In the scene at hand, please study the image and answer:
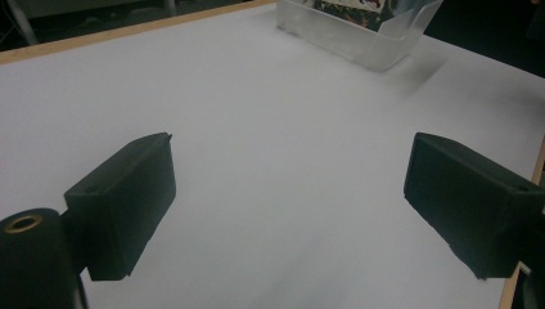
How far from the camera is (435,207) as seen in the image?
84mm

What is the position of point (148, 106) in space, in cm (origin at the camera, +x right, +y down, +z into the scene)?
(-13.2, -5.2, 29.6)

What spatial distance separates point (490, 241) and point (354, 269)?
0.142 meters

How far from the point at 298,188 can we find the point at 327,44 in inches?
11.55

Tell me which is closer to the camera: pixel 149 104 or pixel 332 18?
pixel 149 104

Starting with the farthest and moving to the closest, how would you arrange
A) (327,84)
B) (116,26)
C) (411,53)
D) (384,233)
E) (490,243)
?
(116,26), (411,53), (327,84), (384,233), (490,243)

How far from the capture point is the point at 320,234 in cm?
21.3

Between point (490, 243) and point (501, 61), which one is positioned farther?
point (501, 61)

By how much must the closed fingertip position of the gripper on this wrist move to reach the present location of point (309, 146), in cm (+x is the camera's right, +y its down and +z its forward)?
(3.2, -0.4, 17.5)

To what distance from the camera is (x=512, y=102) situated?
0.407 metres

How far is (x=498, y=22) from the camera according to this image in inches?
21.29

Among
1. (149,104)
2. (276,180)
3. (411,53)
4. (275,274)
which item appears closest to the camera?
(275,274)

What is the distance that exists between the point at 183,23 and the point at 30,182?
1.133 ft

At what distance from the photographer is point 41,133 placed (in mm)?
251

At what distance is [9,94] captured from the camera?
0.280 meters

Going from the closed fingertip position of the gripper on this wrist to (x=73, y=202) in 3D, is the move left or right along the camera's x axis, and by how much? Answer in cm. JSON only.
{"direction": "left", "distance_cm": 4.9}

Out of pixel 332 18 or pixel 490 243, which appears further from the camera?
pixel 332 18

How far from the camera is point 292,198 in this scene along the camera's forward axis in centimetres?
23.4

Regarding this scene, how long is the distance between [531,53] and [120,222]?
718 millimetres

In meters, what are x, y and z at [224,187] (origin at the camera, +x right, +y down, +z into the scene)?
(-0.040, 0.027, 0.233)

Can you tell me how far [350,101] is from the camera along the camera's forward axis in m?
0.353

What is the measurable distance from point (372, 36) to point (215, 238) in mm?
342

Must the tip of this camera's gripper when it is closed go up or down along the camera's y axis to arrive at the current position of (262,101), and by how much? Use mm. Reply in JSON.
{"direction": "up", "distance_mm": 58}

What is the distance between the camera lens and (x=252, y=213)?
0.718 ft

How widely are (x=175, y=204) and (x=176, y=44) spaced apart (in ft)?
0.921

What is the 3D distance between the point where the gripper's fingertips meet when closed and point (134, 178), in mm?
55

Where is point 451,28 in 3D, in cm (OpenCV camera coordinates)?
(36.8, -25.8, 56.8)
